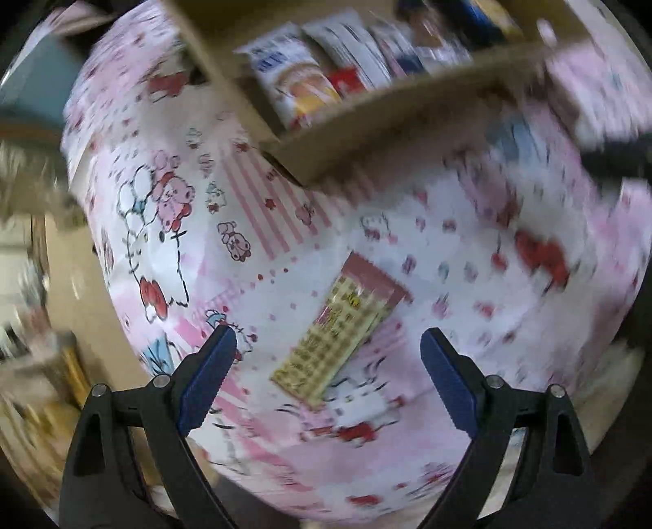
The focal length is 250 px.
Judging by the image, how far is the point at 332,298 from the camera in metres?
0.134

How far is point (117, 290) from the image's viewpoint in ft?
0.592

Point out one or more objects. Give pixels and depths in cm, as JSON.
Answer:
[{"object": "patterned cloth", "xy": [261, 228], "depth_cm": 15.1}, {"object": "checkered wafer pack", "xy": [340, 332], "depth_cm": 13.2}]

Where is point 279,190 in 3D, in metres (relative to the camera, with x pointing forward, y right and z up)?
(0.153, -0.030, 0.045)

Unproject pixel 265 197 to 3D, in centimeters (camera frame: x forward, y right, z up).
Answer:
(15.3, -4.0, 4.0)

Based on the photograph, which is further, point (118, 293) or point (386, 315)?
point (118, 293)

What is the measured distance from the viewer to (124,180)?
172 millimetres

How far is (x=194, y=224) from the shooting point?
157 mm

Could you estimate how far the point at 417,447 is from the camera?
128 millimetres

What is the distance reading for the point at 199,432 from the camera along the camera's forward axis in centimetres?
15.3

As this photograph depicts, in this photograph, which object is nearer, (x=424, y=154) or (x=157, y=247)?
(x=424, y=154)

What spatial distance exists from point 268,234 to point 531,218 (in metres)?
0.180

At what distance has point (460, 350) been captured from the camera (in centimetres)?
13.2

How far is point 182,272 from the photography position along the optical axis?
6.11 inches

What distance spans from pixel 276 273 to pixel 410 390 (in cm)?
11.0

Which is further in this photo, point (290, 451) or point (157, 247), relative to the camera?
point (157, 247)

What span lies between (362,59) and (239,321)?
7.53 inches

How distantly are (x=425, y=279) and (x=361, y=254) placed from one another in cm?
4.1
